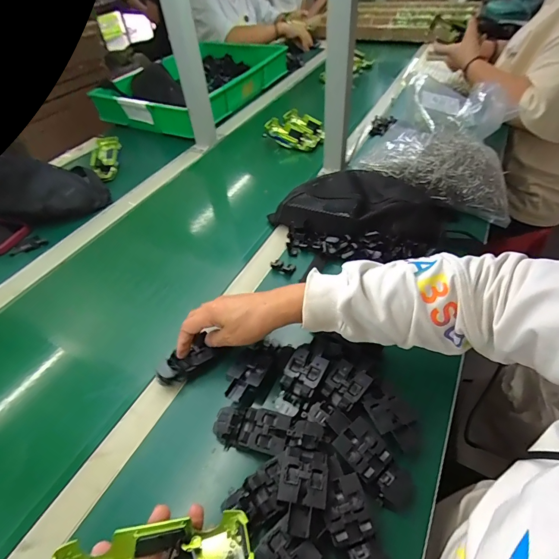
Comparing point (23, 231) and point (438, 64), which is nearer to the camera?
point (23, 231)

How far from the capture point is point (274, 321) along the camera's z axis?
0.378 m

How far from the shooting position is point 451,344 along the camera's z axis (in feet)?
1.179

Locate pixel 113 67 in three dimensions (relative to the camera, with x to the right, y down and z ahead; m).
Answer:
(-1.097, -1.405, 2.285)

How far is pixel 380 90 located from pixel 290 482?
1.968 m

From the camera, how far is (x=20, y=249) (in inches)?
24.95

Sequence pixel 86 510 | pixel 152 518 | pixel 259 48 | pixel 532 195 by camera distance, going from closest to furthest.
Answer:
pixel 152 518, pixel 86 510, pixel 532 195, pixel 259 48

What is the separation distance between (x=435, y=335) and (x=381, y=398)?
0.092 metres

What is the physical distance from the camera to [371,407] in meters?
0.379

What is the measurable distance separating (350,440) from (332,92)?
0.582 meters

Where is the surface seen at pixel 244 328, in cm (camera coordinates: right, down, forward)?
(-3.9, 5.4, 38.1)

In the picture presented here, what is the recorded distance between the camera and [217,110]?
3.094 feet

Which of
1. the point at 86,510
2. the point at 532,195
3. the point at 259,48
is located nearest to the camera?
the point at 86,510

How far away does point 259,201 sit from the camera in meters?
1.081

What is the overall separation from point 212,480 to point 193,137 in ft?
2.563

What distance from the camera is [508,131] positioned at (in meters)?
0.809

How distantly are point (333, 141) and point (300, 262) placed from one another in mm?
289

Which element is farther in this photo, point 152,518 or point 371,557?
point 371,557

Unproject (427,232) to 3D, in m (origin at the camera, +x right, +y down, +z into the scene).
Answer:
(0.240, -0.076, 0.561)

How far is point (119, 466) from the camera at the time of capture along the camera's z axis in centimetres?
38.4

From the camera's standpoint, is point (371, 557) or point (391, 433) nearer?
point (371, 557)

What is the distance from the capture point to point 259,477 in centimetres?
33.8

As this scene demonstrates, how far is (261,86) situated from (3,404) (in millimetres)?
1069
